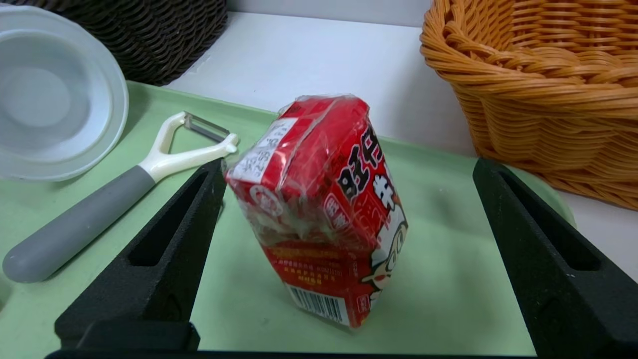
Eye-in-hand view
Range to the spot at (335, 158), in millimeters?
89mm.
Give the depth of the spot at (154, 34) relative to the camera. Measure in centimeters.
26.3cm.
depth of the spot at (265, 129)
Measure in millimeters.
238mm.
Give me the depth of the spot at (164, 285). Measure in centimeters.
7.6cm.
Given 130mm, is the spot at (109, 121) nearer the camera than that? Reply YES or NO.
NO.
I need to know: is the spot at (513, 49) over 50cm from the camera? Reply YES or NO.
NO.
